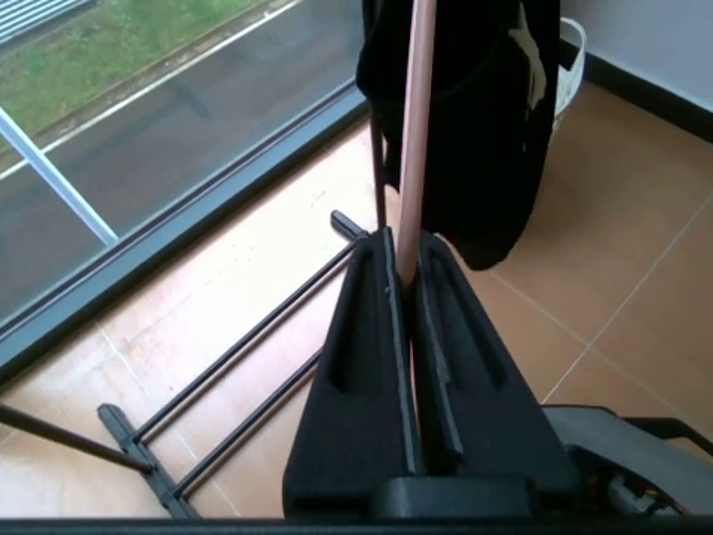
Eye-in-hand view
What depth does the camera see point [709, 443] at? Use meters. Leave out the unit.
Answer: 0.997
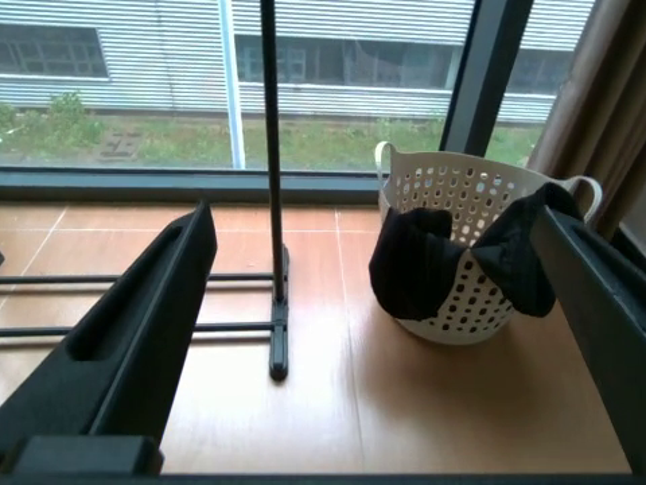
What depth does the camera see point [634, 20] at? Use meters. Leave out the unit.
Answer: 0.660
